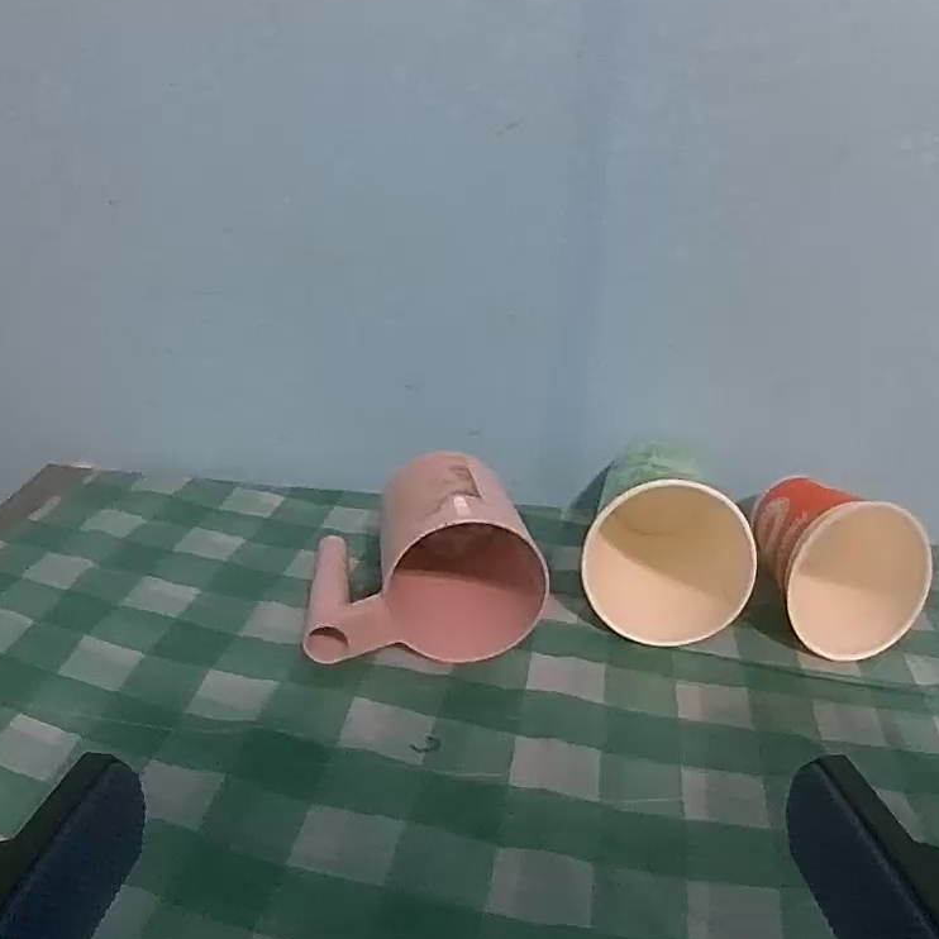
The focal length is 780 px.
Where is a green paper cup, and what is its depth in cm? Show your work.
Location: (666, 566)
Edge pixels: (592, 523), (755, 575)
Apparent size = √((755 − 592)² + (575 − 523)²) = 171 px
True size ≈ 8.3 cm
Distance = focal length × true size / apparent size = 780 × 8.3 / 171 = 37.9 cm
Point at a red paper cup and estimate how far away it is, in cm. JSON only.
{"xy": [848, 561], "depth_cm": 37.3}
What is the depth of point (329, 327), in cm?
45.1
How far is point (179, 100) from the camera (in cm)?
38.7
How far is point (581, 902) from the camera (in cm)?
23.3
